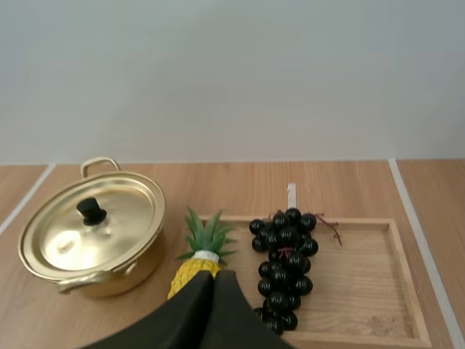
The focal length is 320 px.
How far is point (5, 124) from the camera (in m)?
0.54
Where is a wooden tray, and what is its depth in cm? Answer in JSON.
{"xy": [361, 308], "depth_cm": 33.8}
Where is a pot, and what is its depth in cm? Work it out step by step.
Location: (94, 239)
Endpoints: (54, 282), (153, 181)
Size in pixels = √((153 − 54)² + (282 − 181)²) = 141 px
Real size ≈ 16.2 cm
Depth = focal length × real size / size in pixels = 320 × 16.2 / 141 = 36.8 cm
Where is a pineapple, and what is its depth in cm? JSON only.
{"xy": [208, 240], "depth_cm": 36.3}
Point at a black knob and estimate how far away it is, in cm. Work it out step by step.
Location: (89, 207)
Endpoints: (85, 198), (98, 224)
Size in pixels = √((98 − 85)² + (224 − 198)²) = 29 px
Real size ≈ 3.3 cm
Depth = focal length × real size / size in pixels = 320 × 3.3 / 29 = 36.4 cm
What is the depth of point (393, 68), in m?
0.42
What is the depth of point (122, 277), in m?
0.34
